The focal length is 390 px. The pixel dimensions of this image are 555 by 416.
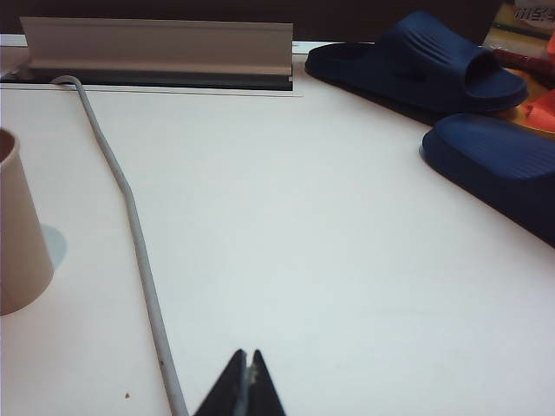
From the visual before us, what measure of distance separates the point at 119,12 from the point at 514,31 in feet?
1.688

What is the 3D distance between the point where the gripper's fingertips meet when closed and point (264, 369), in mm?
123

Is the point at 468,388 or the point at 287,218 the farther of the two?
the point at 287,218

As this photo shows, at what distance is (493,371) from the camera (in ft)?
0.688

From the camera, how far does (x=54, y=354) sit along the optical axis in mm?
213

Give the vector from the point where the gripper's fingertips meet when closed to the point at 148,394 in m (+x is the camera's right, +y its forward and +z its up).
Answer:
(-0.058, 0.101, -0.056)

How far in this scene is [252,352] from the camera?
0.216m

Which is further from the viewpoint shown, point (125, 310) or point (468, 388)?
point (125, 310)

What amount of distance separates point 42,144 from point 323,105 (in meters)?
0.298

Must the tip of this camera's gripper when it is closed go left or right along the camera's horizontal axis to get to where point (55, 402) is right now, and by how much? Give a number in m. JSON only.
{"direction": "left", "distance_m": 0.102}

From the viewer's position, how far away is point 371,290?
251mm

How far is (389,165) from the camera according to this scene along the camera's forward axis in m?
0.366

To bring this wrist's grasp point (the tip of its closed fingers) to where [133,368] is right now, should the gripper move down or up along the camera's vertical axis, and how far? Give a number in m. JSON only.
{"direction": "down", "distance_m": 0.048}

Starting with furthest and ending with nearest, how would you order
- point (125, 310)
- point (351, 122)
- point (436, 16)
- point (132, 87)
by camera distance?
point (436, 16) > point (132, 87) > point (351, 122) > point (125, 310)

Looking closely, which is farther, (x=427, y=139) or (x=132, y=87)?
(x=132, y=87)

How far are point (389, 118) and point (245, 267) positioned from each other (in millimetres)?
268

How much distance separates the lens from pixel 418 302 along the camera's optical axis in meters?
0.244

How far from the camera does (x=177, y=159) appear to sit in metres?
0.367

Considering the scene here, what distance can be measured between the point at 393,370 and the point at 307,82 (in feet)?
1.310

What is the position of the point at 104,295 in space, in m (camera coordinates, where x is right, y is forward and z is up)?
(-0.110, 0.244, -0.055)

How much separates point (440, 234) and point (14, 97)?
487 mm

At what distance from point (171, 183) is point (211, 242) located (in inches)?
3.31

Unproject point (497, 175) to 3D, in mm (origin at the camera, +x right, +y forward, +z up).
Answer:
(168, 310, 24)

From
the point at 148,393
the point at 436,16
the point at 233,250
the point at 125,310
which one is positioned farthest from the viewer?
the point at 436,16

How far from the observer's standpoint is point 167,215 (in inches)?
11.99

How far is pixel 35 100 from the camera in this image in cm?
45.9

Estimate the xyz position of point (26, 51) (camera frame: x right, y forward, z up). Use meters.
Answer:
(-0.384, 0.592, 0.233)
